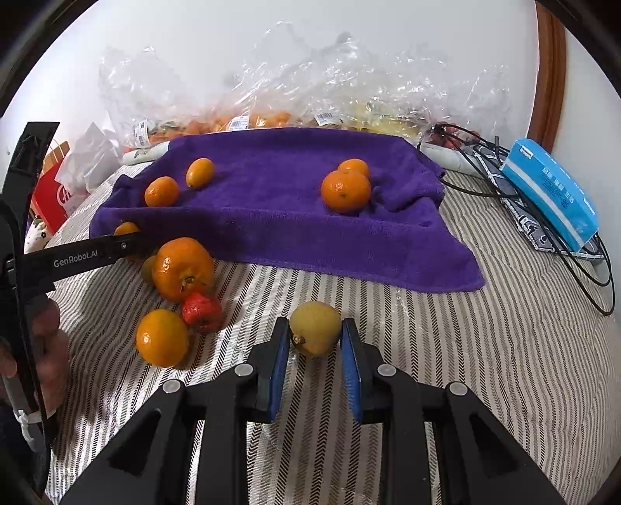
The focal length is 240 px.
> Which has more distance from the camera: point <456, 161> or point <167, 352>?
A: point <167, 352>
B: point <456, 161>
B
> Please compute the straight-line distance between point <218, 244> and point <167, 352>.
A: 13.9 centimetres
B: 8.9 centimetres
B
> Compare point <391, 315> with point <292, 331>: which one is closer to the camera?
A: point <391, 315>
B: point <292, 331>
B
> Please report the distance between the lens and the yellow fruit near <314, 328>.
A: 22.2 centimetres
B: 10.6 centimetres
B
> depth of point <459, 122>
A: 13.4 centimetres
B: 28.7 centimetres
B
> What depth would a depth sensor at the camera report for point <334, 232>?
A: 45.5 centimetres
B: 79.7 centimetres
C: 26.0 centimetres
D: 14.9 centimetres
D
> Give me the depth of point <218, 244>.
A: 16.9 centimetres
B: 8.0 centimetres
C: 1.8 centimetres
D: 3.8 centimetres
A
